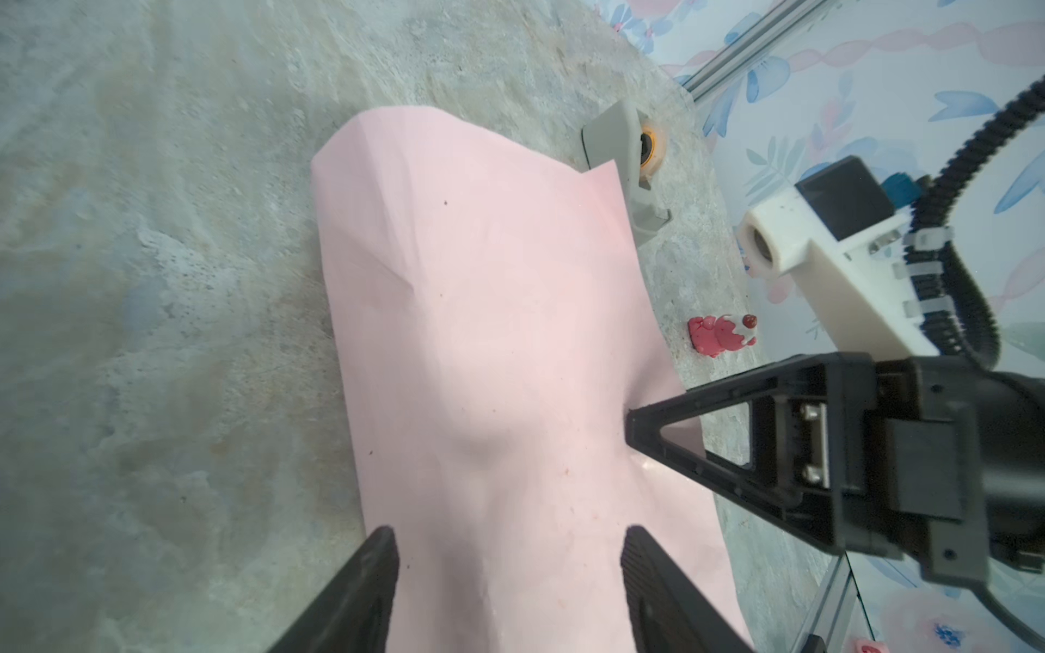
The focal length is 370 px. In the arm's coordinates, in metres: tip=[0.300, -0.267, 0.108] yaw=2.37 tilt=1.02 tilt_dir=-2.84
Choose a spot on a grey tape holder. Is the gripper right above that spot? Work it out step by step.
Grey tape holder: pixel (621, 148)
Spot straight below the gripper: (469, 531)
Gap right in the picture ≈ 0.164 m
Gap up in the picture ≈ 0.278 m
Picture right, in the arm's axes = (cos(yaw), sin(yaw)) = (cos(2.37), sin(2.37)) = (-0.717, 0.697)
Picture up, in the arm's axes = (-sin(yaw), cos(yaw)) = (-0.697, -0.717)
Move = gap right * picture right + gap up * picture up = 0.164 * (-0.717, 0.697) + 0.278 * (-0.697, -0.717) = (-0.311, -0.085) m
Target = tip + move = (0.300, -0.267) + (-0.311, -0.085) = (-0.011, -0.352) m
Length of the move = sqrt((-0.311)^2 + (-0.085)^2) = 0.322 m
Lined up (within 0.02 m)? 0.322 >= 0.02, so no
